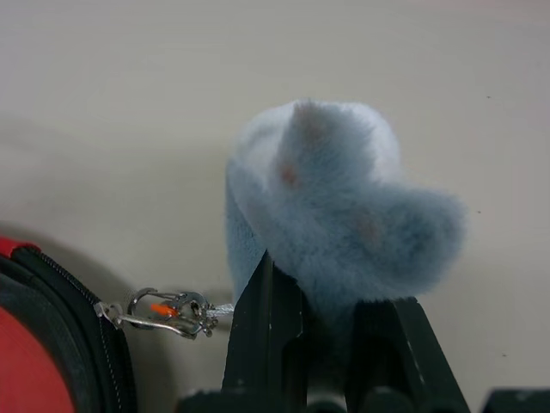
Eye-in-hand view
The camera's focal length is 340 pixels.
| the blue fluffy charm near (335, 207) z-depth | 2.3 in |
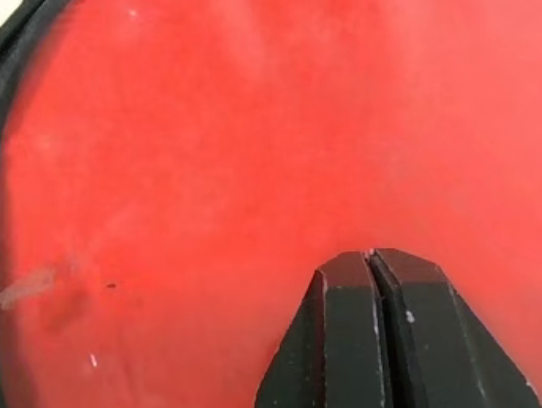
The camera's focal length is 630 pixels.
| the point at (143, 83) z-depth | 4.8 in |
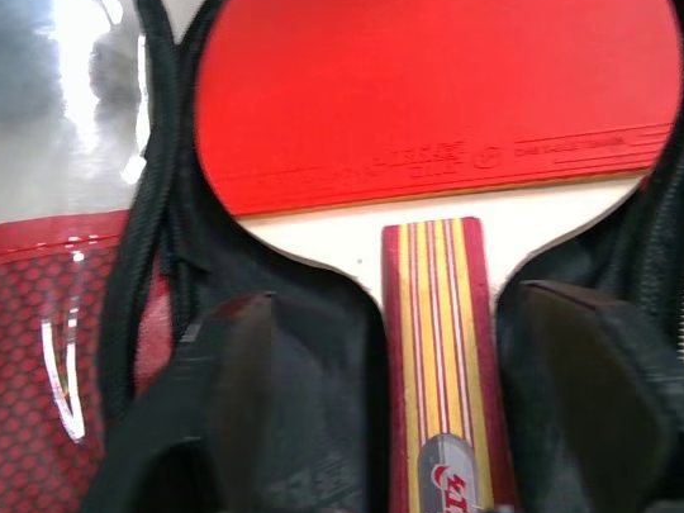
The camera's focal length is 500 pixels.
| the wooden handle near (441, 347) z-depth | 4.3 in |
